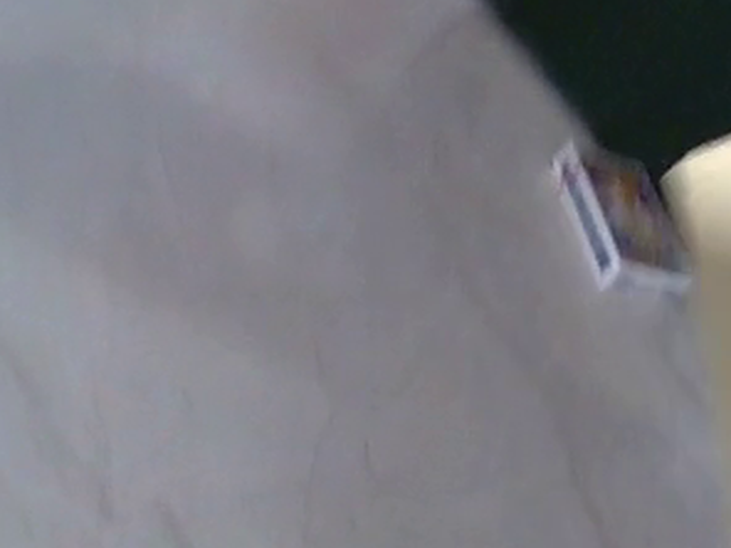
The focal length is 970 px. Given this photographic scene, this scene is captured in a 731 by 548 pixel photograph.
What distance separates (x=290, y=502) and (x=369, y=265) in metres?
0.132

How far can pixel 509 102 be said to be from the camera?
589 millimetres

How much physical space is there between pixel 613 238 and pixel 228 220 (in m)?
0.221

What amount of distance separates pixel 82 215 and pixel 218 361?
0.240 feet

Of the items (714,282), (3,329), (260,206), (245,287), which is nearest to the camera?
(714,282)

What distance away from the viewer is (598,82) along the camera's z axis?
594mm

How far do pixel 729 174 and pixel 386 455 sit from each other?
0.239m

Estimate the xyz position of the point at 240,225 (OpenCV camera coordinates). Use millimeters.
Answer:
(-50, -19, 402)

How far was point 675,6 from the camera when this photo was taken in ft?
1.802

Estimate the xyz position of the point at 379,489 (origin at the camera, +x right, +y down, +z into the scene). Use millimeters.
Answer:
(5, 79, 350)

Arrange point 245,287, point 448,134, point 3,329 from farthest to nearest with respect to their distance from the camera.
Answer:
point 448,134 > point 245,287 > point 3,329

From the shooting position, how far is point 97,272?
1.145ft

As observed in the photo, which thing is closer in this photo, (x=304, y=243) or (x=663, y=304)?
(x=304, y=243)

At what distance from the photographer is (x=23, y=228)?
345 millimetres

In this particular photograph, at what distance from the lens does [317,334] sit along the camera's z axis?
0.384m

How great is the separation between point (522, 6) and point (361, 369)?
0.330 meters

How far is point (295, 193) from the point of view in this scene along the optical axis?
43.3 cm

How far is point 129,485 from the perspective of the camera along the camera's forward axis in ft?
0.986

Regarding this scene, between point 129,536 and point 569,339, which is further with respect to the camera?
point 569,339

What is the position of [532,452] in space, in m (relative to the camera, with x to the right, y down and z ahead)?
(0.071, 0.076, 0.406)

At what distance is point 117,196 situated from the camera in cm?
37.7

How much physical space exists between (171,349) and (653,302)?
29.6cm

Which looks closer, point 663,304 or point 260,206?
point 260,206
